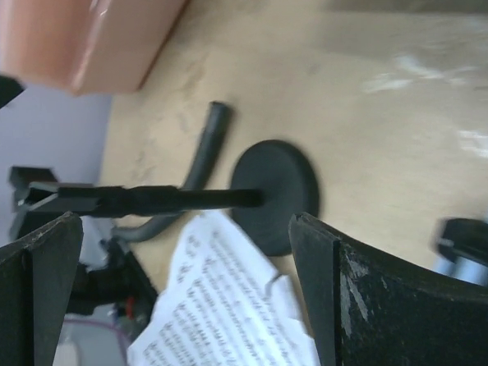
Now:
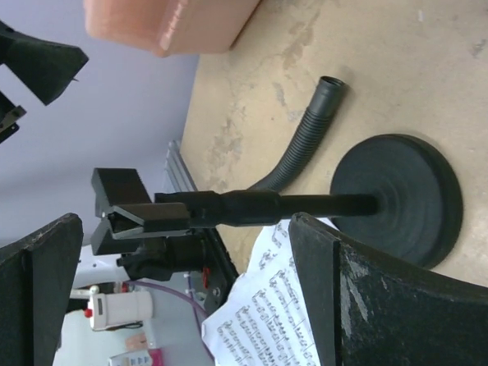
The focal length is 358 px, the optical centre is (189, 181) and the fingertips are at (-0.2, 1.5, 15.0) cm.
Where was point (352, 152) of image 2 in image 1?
[242, 157]
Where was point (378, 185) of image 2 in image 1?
[262, 180]
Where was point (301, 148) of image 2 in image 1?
[203, 162]
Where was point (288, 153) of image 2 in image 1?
[194, 167]
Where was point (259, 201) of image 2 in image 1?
[161, 193]
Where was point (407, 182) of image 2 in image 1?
[280, 173]
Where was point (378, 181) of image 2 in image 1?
[262, 177]
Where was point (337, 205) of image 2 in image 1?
[232, 197]
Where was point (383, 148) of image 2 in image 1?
[261, 150]
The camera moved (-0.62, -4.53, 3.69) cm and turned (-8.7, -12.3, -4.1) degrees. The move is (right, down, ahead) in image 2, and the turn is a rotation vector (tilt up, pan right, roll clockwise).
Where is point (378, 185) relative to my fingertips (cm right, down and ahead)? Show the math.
Match in image 1: (262, 180)
Lens distortion: small
Without the rotation = (262, 180) rotated by (8.7, 12.3, 4.1) degrees = (350, 132)
Parallax in y = 132 - 185 = -53 px
Pixels from centre = 132 - 181 = -49 px
Depth = (focal length * move down - pixels from centre * move ahead) / parallax = (358 * (-4.53) - (-49) * 3.69) / (-53) = (-1621.74 - (-180.81)) / (-53) = -1440.93 / (-53) = 27.2 cm
Right of the camera = (x - centre x) * depth / focal length = (378 - 189) * 27.2 / 358 = 14.4 cm
Down from the camera = (y - centre y) * depth / focal length = (185 - 181) * 27.2 / 358 = 0.3 cm
From the fingertips = (right, down, depth) - fingertips = (14.4, 0.3, 27.2) - (-0.2, 1.5, 15.0) = (14.6, -1.2, 12.2) cm
Between the fingers? no
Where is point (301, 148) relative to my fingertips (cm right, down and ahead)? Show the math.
Match in image 1: (203, 162)
Lens distortion: small
Without the rotation = (203, 162) rotated by (8.7, 12.3, 4.1) degrees = (286, 109)
Parallax in y = 109 - 148 = -39 px
Pixels from centre = 109 - 181 = -72 px
Depth = (focal length * move down - pixels from centre * move ahead) / parallax = (358 * (-4.53) - (-72) * 3.69) / (-39) = (-1621.74 - (-265.68)) / (-39) = -1356.06 / (-39) = 34.8 cm
Right of the camera = (x - centre x) * depth / focal length = (301 - 189) * 34.8 / 358 = 10.9 cm
Down from the camera = (y - centre y) * depth / focal length = (148 - 181) * 34.8 / 358 = -3.2 cm
From the fingertips = (right, down, depth) - fingertips = (10.9, -3.2, 34.8) - (-0.2, 1.5, 15.0) = (11.1, -4.7, 19.8) cm
Between the fingers? no
